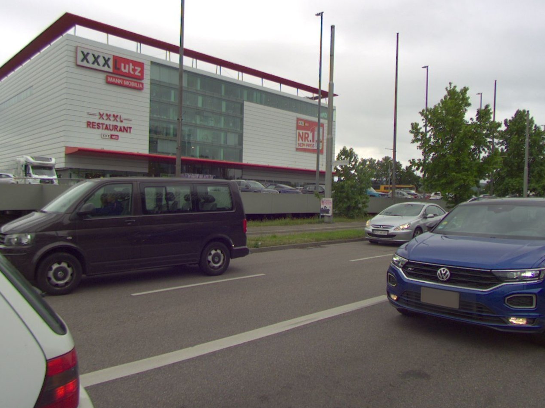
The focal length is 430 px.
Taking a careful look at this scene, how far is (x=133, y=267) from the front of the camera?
24.4 feet

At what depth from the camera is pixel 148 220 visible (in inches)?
301

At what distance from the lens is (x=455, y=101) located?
35542 mm

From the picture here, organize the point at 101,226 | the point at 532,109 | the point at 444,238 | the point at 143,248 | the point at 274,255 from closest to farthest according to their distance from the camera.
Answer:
the point at 444,238 < the point at 101,226 < the point at 143,248 < the point at 274,255 < the point at 532,109

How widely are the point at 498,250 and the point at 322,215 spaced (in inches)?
797

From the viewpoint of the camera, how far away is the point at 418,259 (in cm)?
515

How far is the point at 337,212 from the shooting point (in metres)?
26.1

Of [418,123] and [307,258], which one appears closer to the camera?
[307,258]

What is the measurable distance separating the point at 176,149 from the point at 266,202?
11292mm

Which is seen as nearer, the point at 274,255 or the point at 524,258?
the point at 524,258

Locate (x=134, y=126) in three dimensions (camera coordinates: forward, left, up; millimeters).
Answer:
(76577, 25386, 13712)

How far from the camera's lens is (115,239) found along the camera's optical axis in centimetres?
717

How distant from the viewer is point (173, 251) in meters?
7.91

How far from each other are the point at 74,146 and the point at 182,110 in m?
54.9

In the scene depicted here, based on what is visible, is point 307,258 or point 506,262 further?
point 307,258

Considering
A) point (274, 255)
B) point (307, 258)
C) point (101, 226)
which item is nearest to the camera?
point (101, 226)

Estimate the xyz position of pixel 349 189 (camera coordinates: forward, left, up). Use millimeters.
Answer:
(24701, -4298, 772)

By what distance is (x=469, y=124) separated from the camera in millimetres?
34521

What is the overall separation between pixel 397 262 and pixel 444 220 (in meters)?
1.29

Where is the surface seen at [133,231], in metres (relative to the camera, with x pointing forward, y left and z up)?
(7.40, 2.47, -0.47)

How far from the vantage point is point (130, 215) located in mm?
7412

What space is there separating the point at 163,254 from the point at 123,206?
3.70 ft

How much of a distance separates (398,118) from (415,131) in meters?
9.83
